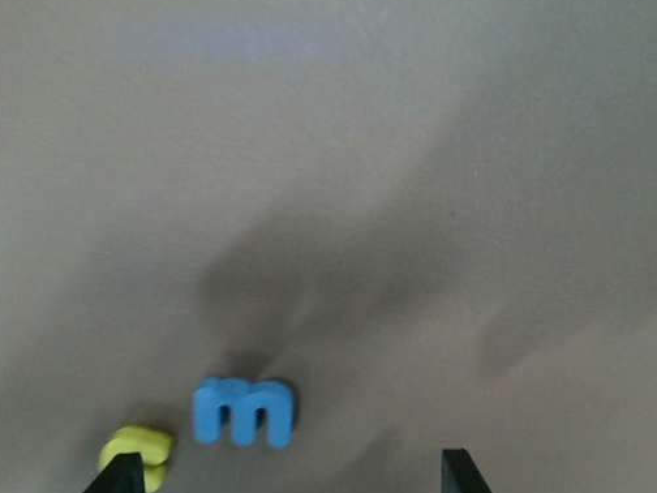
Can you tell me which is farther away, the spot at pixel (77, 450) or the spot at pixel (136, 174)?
The spot at pixel (77, 450).
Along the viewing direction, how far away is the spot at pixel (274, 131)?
6.7 inches.
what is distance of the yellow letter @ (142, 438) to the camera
7.5 inches.
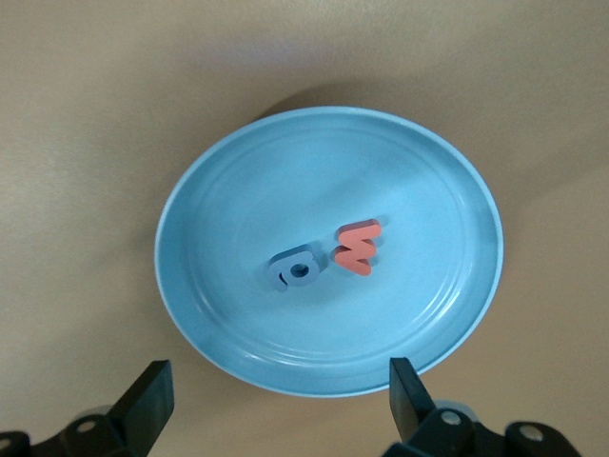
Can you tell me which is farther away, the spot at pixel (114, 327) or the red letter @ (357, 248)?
The spot at pixel (114, 327).
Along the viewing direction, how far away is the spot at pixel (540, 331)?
10.3 inches.
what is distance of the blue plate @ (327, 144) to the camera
7.7 inches.
